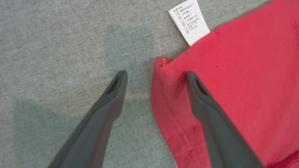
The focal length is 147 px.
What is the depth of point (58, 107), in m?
0.105
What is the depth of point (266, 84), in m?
0.142
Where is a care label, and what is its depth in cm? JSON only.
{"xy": [189, 21], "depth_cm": 11.9}
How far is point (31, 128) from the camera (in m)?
0.103
